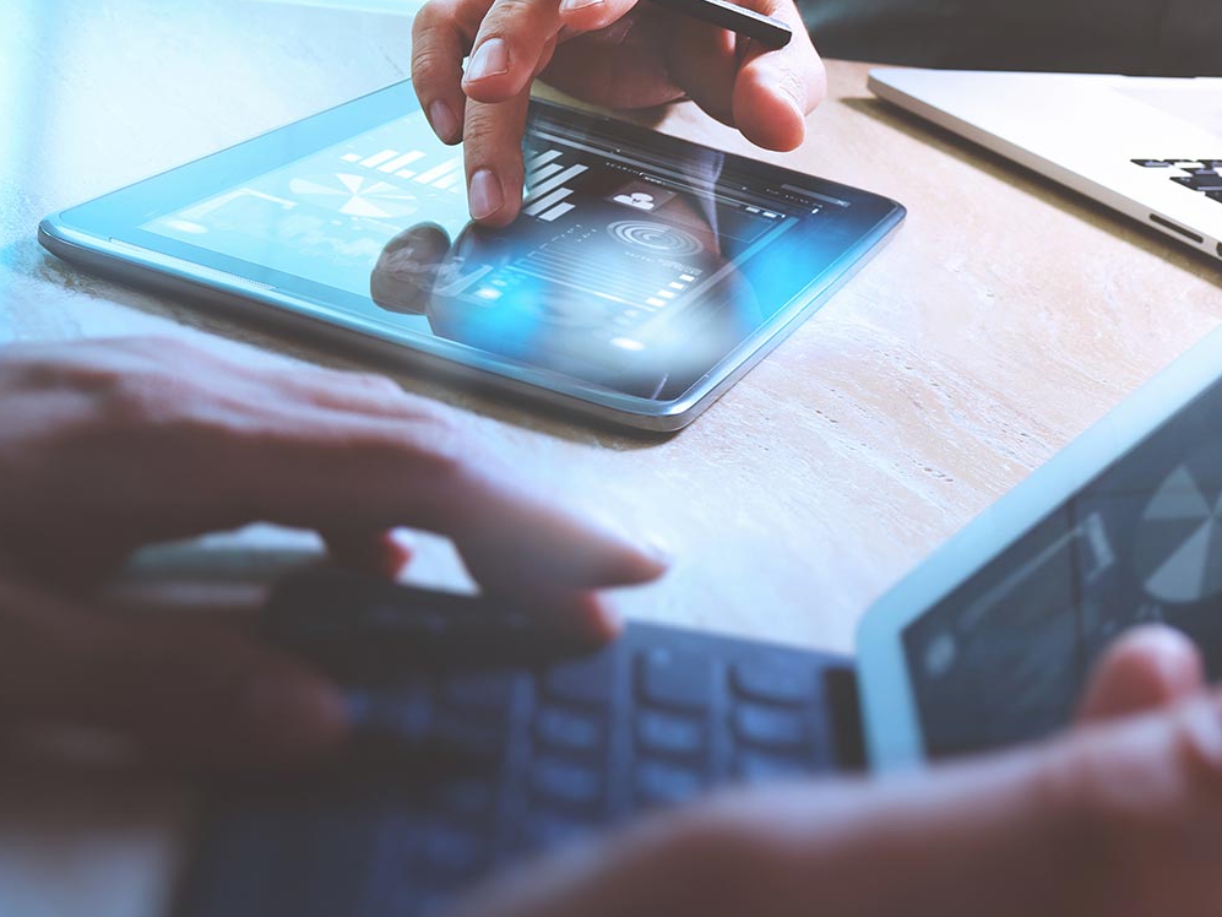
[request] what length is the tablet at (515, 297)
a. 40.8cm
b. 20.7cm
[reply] b
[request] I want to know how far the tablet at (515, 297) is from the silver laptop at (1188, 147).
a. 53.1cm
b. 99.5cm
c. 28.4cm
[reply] c
